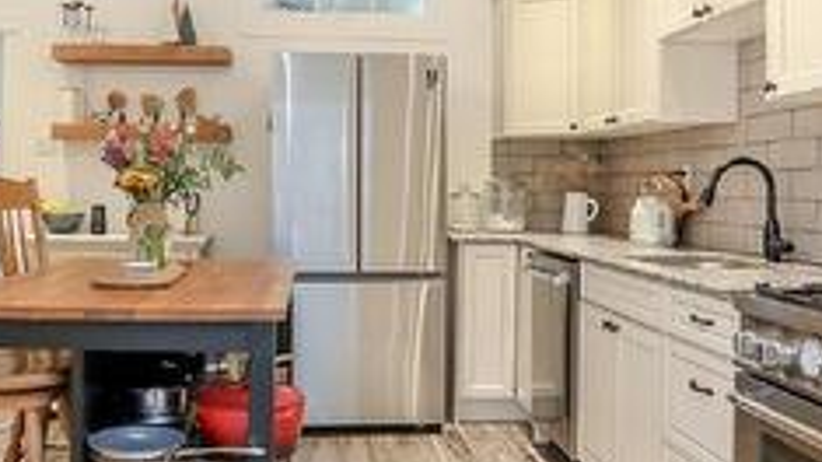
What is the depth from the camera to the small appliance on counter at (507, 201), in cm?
505.1
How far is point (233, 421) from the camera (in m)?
2.14
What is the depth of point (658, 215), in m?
3.93
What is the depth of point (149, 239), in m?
2.59
